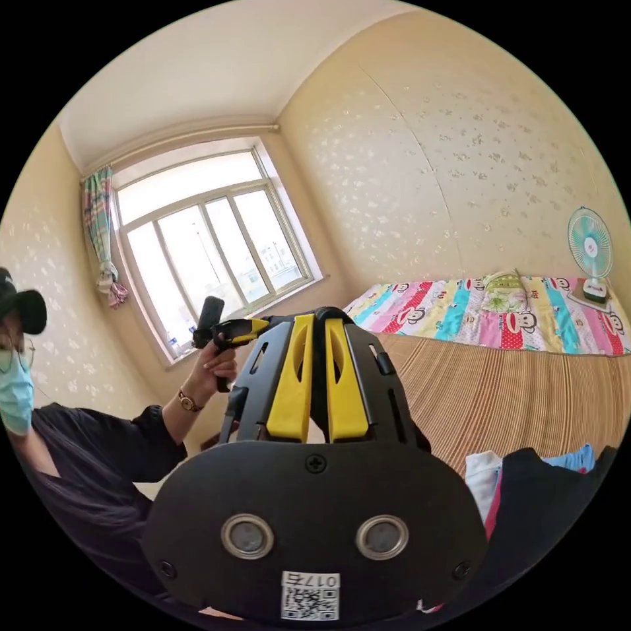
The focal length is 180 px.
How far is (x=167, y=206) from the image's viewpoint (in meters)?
1.321

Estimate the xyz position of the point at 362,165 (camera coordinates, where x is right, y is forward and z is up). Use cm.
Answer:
(41.3, 131.6, 134.4)

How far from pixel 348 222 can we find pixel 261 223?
968mm

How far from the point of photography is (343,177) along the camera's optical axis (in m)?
1.524

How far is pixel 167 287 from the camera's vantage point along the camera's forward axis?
139.9cm

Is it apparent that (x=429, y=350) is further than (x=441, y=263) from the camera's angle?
No

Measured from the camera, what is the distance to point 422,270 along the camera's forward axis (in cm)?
143.8

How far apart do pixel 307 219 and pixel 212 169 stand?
4.246ft

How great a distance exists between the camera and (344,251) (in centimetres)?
202.3

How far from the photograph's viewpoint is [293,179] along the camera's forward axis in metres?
1.848

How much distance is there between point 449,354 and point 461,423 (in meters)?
0.342

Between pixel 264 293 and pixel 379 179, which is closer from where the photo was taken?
pixel 379 179

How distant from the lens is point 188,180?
140.9 cm

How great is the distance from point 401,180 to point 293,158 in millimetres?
1441

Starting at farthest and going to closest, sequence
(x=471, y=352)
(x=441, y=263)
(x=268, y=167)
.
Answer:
(x=268, y=167) → (x=441, y=263) → (x=471, y=352)

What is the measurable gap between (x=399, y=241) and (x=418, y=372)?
4.057ft

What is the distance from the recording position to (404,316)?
112.5cm

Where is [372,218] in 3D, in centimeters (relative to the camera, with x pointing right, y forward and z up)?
(53.0, 155.3, 91.0)

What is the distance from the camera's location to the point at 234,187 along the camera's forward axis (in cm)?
168.6

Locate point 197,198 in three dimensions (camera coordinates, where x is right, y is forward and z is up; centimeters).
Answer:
(-123.3, 148.1, 122.9)

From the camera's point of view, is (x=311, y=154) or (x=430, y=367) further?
(x=311, y=154)

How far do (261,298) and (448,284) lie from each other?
1.748 metres

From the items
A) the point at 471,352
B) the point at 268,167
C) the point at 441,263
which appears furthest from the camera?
the point at 268,167
